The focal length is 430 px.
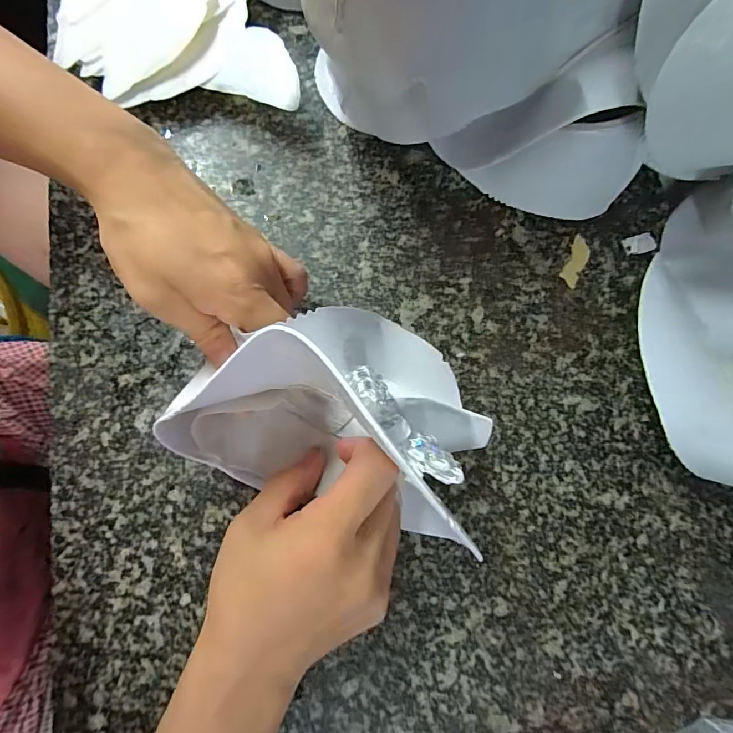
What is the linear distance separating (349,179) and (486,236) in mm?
93

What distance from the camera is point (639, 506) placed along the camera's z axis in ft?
0.755

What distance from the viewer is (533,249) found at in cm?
26.1

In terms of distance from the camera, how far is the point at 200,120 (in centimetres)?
28.0

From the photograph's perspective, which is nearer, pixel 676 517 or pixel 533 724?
pixel 533 724

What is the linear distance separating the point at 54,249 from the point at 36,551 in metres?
0.209

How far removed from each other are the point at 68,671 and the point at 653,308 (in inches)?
13.47

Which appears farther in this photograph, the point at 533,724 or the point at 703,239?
the point at 703,239

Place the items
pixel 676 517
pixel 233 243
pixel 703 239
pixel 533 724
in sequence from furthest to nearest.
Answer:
pixel 703 239 → pixel 676 517 → pixel 533 724 → pixel 233 243

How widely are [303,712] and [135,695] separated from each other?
0.083 metres

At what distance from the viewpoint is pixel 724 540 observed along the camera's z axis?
0.227 m

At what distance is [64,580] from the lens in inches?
8.67

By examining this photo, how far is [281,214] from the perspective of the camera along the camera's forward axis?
266 mm

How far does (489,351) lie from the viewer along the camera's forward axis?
24.8 centimetres

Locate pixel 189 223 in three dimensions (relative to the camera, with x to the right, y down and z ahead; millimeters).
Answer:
(-74, -60, 179)

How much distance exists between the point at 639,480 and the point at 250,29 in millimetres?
356

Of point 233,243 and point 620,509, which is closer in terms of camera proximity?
point 233,243

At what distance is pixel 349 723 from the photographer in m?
0.208

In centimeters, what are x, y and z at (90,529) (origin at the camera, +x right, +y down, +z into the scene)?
(-14.6, 8.6, 22.6)

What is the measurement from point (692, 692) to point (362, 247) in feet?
0.949

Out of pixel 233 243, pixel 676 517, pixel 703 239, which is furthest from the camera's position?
pixel 703 239

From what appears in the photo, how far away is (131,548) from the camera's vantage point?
0.736 feet

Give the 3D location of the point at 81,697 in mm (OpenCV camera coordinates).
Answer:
(-139, 162, 210)
